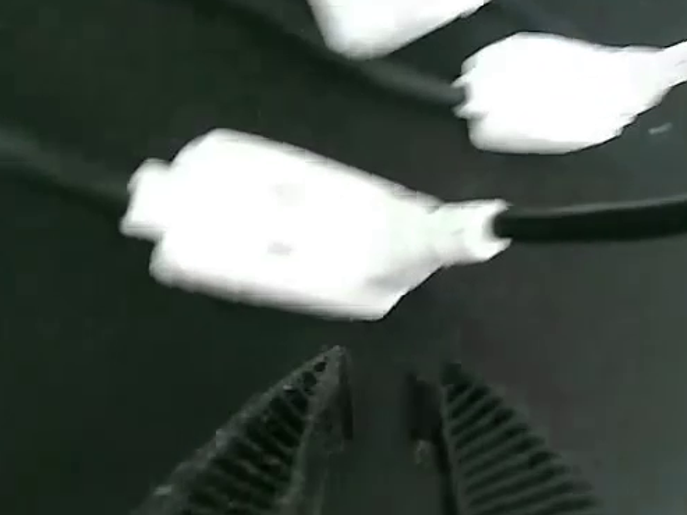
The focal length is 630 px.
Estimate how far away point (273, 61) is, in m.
0.15
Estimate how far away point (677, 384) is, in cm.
26.9
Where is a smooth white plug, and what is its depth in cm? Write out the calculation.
Position in the image: (545, 93)
Endpoints: (590, 43), (590, 145)
Size in the image = 145 − 43 = 102 px
Real size ≈ 3.0 cm
Depth = focal length × real size / size in the image = 630 × 3.0 / 102 = 18.5 cm
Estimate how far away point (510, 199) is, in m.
0.20
